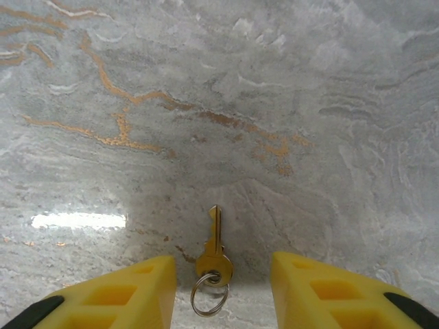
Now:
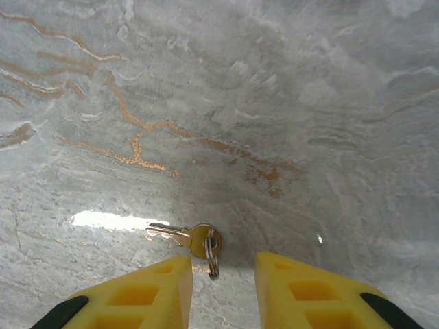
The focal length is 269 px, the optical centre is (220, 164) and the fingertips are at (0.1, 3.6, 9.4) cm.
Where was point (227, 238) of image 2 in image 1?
[232, 224]
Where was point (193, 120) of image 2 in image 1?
[190, 90]
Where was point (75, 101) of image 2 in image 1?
[40, 70]
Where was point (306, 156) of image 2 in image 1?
[317, 128]
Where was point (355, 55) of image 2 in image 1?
[370, 13]
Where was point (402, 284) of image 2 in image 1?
[411, 257]
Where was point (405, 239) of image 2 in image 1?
[416, 211]
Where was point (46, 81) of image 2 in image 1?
[0, 44]
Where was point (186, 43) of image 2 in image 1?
out of view
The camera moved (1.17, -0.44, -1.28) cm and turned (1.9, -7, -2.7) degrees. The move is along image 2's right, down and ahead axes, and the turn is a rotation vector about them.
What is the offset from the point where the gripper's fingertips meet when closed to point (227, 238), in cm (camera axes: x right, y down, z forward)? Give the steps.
Match in image 1: (232, 224)
Lens distortion: small
Without the rotation = (232, 224) rotated by (-1.9, 7, 2.7) degrees = (262, 236)
Disparity in x = 262 - 227 = 35 px
Pixels from centre = 262 - 220 = 42 px
Depth = (focal length * move right - pixels from centre * move ahead) / disparity = (269 * 1.17 - 42 * (-1.28)) / 35 = (314.73 - (-53.76)) / 35 = 368.49 / 35 = 10.5 cm
Right of the camera = (x - centre x) * depth / focal length = (227 - 220) * 10.5 / 269 = 0.3 cm
Down from the camera = (y - centre y) * depth / focal length = (238 - 164) * 10.5 / 269 = 2.9 cm
Offset = (right, down, depth) - fingertips = (0.3, 2.9, 10.5) - (0.1, 3.6, 9.4) = (0.2, -0.7, 1.1) cm
Between the fingers? maybe
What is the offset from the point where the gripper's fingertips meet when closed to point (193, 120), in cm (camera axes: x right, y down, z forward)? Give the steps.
Match in image 1: (190, 90)
Lens distortion: small
Without the rotation = (190, 90) rotated by (-1.9, 7, 2.7) degrees = (226, 99)
Disparity in x = 226 - 193 = 33 px
Pixels from centre = 226 - 220 = 6 px
Depth = (focal length * move right - pixels from centre * move ahead) / disparity = (269 * 1.17 - 6 * (-1.28)) / 33 = (314.73 - (-7.68)) / 33 = 322.41 / 33 = 9.8 cm
Right of the camera = (x - centre x) * depth / focal length = (193 - 220) * 9.8 / 269 = -1.0 cm
Down from the camera = (y - centre y) * depth / focal length = (120 - 164) * 9.8 / 269 = -1.6 cm
Offset = (right, down, depth) - fingertips = (-1.0, -1.6, 9.8) - (0.1, 3.6, 9.4) = (-1.1, -5.2, 0.4) cm
Between the fingers? no
